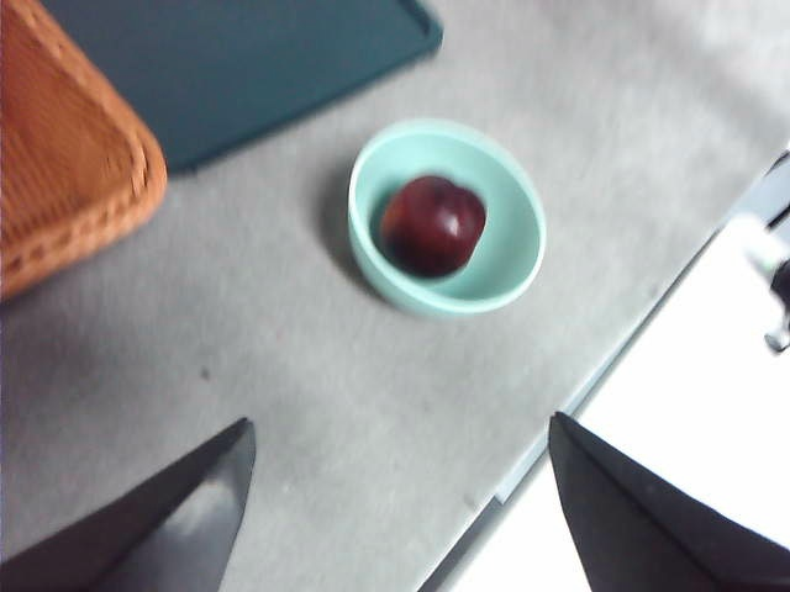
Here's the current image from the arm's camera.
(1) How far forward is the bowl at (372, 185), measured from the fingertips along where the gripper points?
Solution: 248 millimetres or so.
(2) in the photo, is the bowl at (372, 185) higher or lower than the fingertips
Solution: In the photo, the bowl at (372, 185) appears higher than the fingertips.
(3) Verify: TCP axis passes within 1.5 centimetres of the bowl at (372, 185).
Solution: No.
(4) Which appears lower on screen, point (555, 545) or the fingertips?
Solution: In the image, point (555, 545) appears lower than the fingertips.
